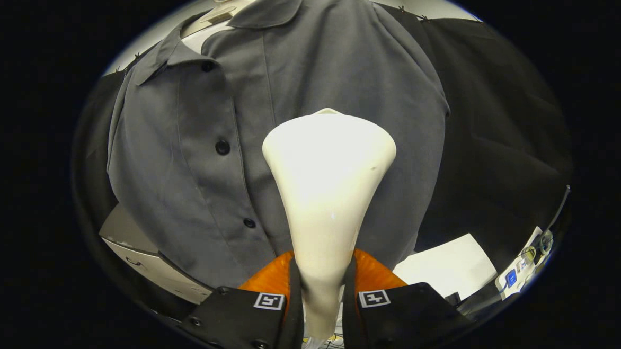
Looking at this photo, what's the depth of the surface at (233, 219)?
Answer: ~188 millimetres
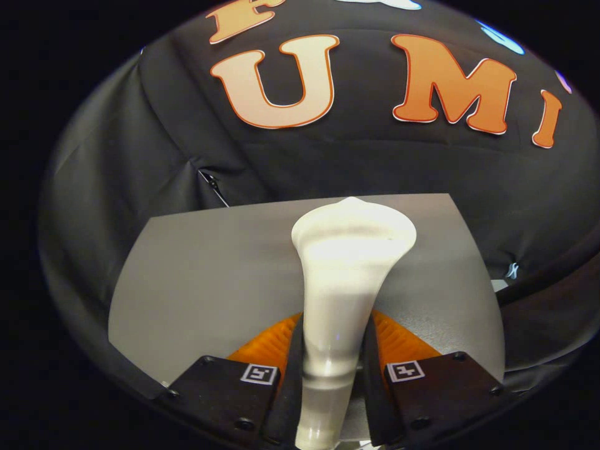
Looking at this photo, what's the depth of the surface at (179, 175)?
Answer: ~645 millimetres
